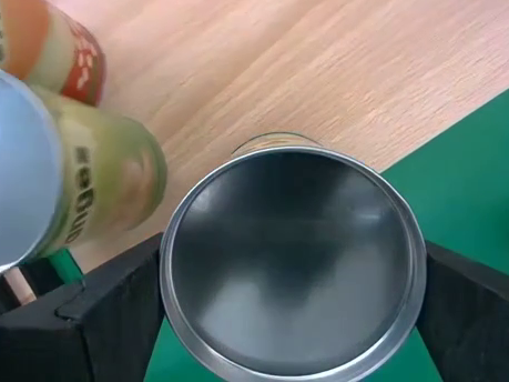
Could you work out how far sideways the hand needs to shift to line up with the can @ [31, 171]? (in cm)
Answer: Best guess: 8 cm left.
